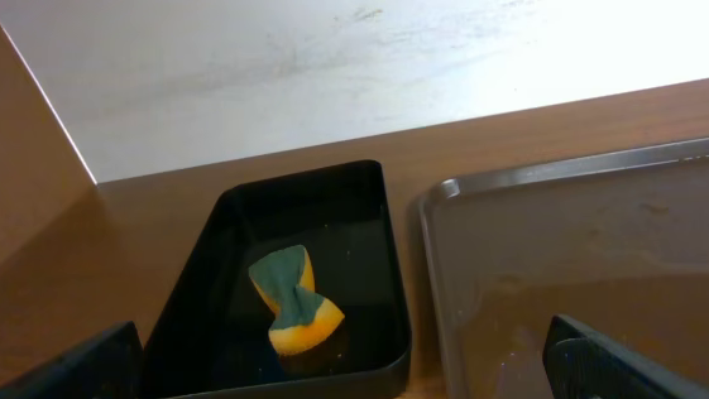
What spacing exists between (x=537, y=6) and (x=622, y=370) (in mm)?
550

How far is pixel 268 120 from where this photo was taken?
62.1 cm

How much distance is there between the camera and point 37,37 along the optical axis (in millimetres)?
578

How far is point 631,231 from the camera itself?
33.5 cm

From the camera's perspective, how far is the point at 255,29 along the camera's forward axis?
0.552 metres

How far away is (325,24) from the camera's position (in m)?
0.542

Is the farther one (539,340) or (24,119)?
(24,119)

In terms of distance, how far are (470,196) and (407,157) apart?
128 millimetres

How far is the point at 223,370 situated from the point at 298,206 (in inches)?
8.48

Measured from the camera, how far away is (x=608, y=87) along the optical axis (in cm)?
55.9

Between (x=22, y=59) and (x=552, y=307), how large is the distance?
2.507 feet

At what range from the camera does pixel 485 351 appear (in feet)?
0.891

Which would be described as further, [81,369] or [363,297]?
[363,297]

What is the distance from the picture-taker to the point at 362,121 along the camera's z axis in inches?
24.06

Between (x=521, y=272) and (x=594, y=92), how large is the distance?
1.223 ft

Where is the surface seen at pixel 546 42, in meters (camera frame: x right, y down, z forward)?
(0.250, -0.205, 0.533)

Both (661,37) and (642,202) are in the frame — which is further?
(661,37)

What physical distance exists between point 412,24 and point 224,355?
1.470ft

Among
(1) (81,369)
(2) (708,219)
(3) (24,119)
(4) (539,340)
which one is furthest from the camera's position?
(3) (24,119)

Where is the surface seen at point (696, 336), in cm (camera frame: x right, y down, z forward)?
(20.7, 8.3, 25.0)

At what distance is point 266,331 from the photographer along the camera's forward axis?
1.078 feet

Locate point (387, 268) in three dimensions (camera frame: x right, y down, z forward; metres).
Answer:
(0.029, 0.060, 0.361)

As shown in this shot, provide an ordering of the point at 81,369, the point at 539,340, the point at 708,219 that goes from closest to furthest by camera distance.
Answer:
the point at 81,369
the point at 539,340
the point at 708,219
